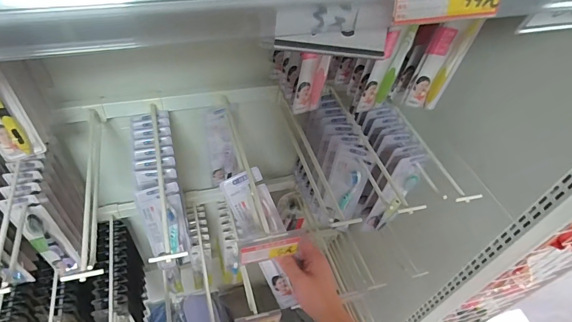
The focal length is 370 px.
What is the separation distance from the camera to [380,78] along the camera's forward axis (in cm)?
51.3

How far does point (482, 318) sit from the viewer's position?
1196mm

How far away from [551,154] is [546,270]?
50.0 centimetres

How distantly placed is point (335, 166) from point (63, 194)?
1.409 ft

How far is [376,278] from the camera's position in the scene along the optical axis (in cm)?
85.8

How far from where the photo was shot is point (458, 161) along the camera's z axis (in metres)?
0.687

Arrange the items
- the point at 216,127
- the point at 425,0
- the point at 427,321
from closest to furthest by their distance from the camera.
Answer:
1. the point at 425,0
2. the point at 216,127
3. the point at 427,321

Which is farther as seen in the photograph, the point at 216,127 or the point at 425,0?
the point at 216,127

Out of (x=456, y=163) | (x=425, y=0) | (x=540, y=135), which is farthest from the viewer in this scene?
(x=456, y=163)

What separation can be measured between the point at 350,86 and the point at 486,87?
0.670 ft

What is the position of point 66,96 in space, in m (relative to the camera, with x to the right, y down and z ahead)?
(-0.321, -0.095, 0.531)

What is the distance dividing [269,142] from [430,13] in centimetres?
55.7

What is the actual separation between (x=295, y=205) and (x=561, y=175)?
20.16 inches

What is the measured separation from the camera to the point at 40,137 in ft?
1.377

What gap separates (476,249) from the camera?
69.4 cm

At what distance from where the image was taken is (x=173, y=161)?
1.693 feet

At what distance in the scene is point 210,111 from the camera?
1.974 feet

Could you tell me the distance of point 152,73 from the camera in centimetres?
57.3

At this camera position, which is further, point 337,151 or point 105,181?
point 105,181

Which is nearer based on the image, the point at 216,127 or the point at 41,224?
the point at 41,224

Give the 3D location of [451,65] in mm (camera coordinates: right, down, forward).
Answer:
(216, -125, 505)

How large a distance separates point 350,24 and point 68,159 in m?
0.574

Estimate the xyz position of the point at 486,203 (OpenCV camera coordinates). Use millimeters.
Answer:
(336, 73, 644)
